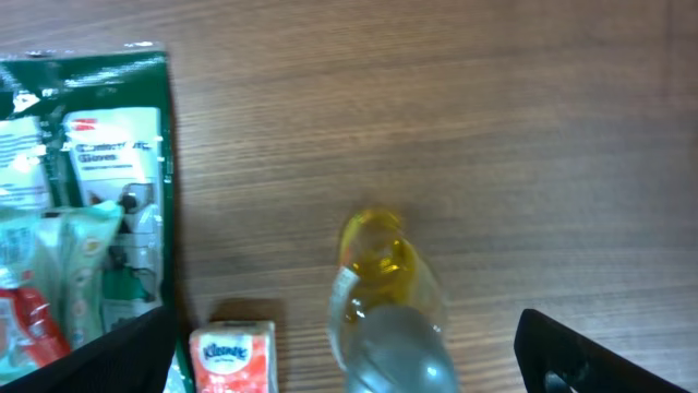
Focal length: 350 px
For the TCP to aim directly at the packet located at (231, 345), the required in-plane correction is 0.08 m to the left and 0.12 m down.
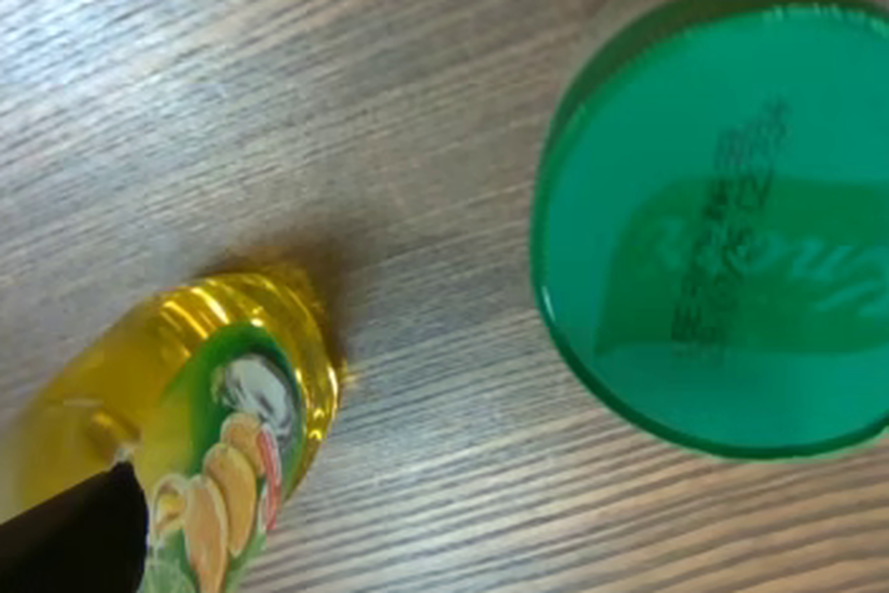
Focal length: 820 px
For the TCP to aim directly at the green screw lid, the required in-plane correction is 0.03 m to the right and 0.03 m up.
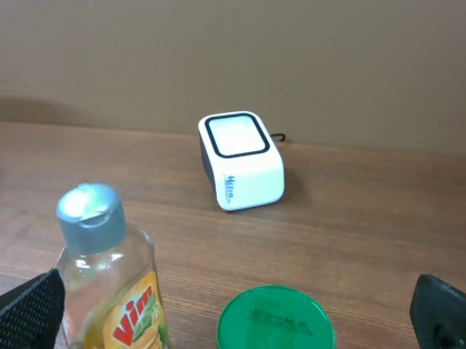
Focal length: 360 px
For the TCP to aim directly at the bottle, the required in-plane correction is 0.07 m to the left and 0.09 m down.
